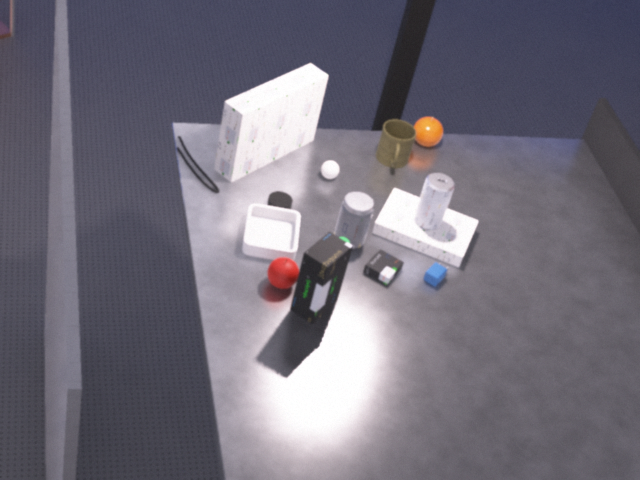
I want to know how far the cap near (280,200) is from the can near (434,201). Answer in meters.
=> About 0.4 metres.
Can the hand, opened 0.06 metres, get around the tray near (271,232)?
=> No.
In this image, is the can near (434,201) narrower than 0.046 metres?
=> No.
